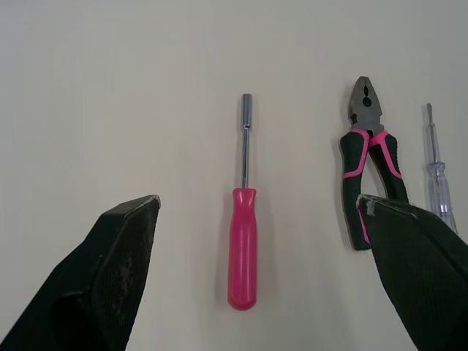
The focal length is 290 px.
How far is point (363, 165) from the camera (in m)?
0.242
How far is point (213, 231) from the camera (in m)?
0.229
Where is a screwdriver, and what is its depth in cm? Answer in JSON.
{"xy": [243, 244], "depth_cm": 21.1}
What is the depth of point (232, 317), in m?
0.212
